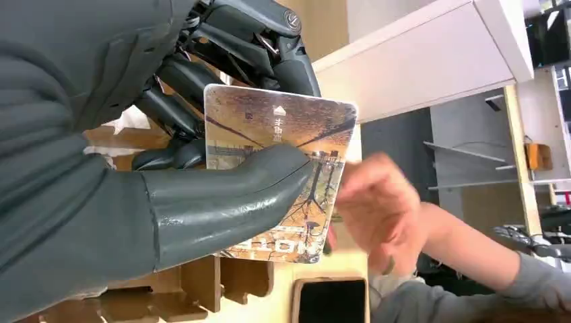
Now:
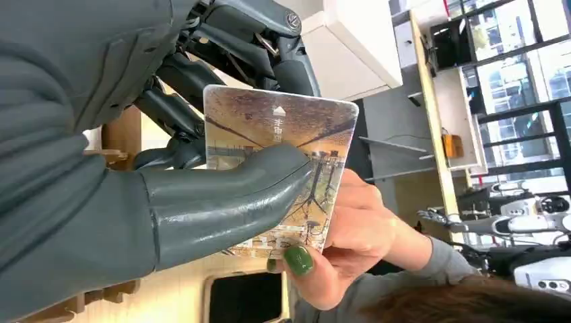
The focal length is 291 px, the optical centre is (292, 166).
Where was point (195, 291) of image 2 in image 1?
[285, 293]
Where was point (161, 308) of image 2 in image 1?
[255, 307]
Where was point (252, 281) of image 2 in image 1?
[337, 288]
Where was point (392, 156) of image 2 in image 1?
[462, 164]
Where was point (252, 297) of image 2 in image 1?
[337, 305]
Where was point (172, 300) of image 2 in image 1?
[264, 300]
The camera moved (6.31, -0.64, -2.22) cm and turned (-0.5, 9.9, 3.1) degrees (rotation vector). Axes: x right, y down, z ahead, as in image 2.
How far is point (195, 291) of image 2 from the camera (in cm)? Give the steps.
In image 1: (285, 293)
Lens distortion: small
Without the rotation = (285, 293) rotated by (0.5, -9.9, -3.1) degrees = (241, 294)
Shift in x = 241 - 195 = 46 px
Pixels from centre = 241 - 292 = -51 px
Depth = (focal length * move right - pixels from centre * move ahead) / shift = (291 * 6.31 - (-51) * (-2.22)) / 46 = (1836.21 - 113.22) / 46 = 1722.99 / 46 = 37.5 cm
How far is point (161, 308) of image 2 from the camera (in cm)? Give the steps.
In image 1: (255, 307)
Lens distortion: small
Without the rotation = (255, 307) rotated by (0.5, -9.9, -3.1) degrees = (211, 312)
Shift in x = 211 - 161 = 50 px
Pixels from centre = 211 - 292 = -81 px
Depth = (focal length * move right - pixels from centre * move ahead) / shift = (291 * 6.31 - (-81) * (-2.22)) / 50 = (1836.21 - 179.82) / 50 = 1656.39 / 50 = 33.1 cm
